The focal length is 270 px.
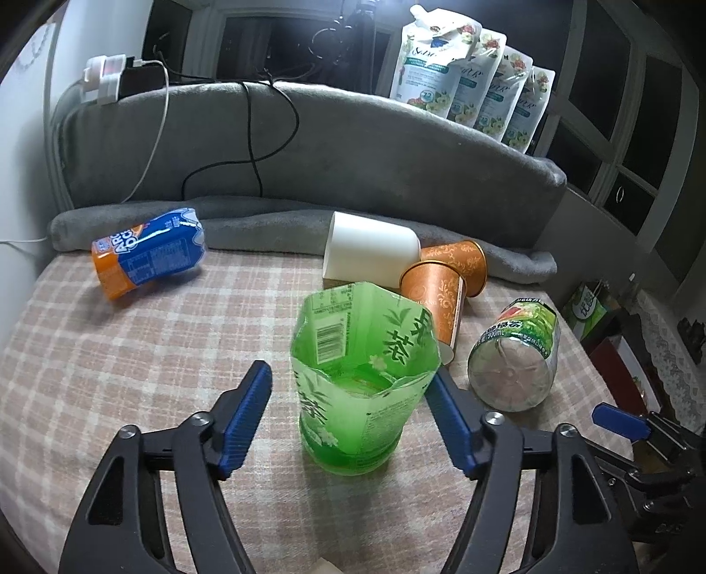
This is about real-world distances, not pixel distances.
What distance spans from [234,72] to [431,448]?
47.39 inches

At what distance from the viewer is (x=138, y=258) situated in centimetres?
19.7

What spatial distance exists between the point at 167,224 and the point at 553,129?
1.587 m

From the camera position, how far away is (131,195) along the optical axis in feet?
0.876

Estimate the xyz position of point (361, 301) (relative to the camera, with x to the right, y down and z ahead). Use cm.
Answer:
(0.6, 0.4, 12.7)

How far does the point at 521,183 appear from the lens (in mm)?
335

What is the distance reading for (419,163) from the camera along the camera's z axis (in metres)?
0.309

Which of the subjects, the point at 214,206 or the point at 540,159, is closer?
the point at 214,206

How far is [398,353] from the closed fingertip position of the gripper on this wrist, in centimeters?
2.6

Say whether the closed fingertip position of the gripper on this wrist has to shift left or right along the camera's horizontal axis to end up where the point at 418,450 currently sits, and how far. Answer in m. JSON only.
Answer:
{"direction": "right", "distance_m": 0.054}

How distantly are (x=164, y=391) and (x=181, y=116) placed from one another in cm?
29.2

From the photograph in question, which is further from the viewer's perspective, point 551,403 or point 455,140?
point 455,140

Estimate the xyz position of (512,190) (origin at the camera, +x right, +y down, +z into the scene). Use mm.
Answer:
(256, -160, 344)

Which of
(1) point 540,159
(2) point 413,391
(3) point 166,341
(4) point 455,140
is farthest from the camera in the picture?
(1) point 540,159

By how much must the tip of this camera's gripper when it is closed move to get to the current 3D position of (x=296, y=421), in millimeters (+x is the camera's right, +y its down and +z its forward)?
(-37, 59, 51)

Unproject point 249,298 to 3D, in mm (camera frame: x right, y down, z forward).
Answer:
(-98, 5, 260)

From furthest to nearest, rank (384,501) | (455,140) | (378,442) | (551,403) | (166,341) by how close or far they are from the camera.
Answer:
1. (455,140)
2. (551,403)
3. (166,341)
4. (384,501)
5. (378,442)

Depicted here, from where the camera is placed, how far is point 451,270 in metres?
0.247

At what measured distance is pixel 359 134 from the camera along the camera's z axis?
278 mm

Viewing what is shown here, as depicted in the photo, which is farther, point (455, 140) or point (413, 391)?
point (455, 140)

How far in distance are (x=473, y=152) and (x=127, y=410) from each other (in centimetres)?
46.4

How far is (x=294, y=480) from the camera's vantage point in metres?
0.147

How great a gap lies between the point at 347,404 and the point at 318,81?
41.7cm

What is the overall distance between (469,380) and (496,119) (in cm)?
45.2

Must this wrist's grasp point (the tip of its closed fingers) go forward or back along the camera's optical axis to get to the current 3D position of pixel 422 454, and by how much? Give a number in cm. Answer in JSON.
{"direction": "forward", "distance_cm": 4.5}

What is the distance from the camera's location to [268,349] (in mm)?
222

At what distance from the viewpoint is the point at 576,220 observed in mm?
392
